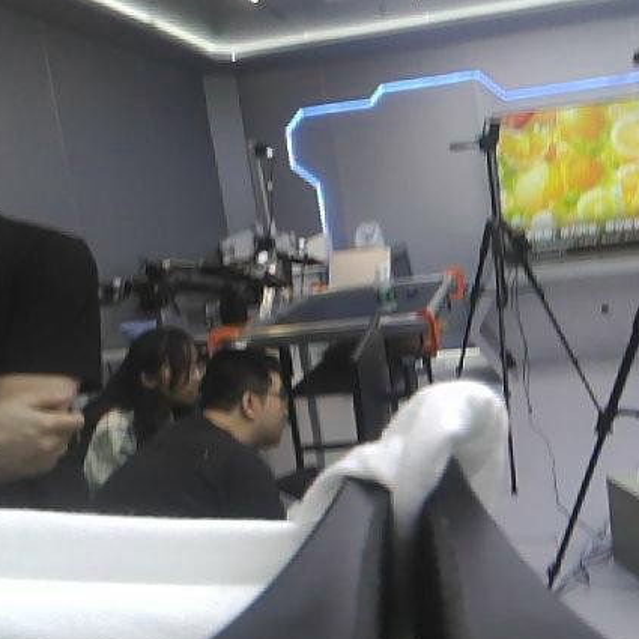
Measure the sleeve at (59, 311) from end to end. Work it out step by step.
Actual span ≈ 19.0 cm
Edge pixels: (48, 373), (73, 238)
Span in pixels = sqrt((73 - 48)^2 + (373 - 238)^2) = 137 px
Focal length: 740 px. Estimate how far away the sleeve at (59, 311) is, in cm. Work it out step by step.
Distance = focal length * actual span / span in pixels = 740 * 19.0 / 137 = 102.6 cm
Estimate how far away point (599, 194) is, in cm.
471.0
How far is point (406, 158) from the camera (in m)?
4.99
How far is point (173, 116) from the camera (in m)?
4.68
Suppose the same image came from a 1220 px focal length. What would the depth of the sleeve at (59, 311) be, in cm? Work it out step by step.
Distance = focal length * actual span / span in pixels = 1220 * 19.0 / 137 = 169.2 cm
